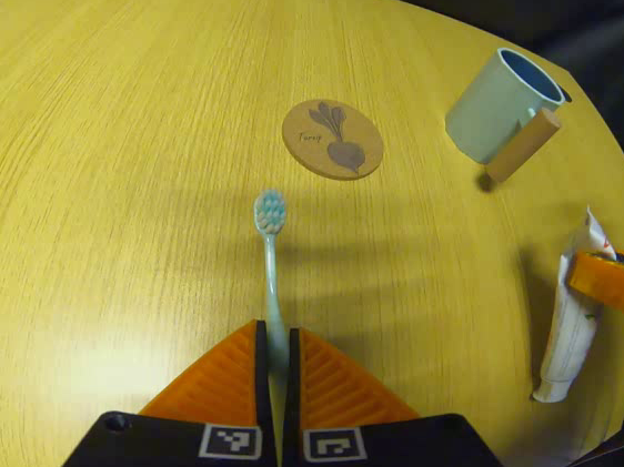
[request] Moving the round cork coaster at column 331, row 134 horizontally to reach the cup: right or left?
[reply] right
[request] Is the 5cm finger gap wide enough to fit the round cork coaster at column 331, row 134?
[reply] No
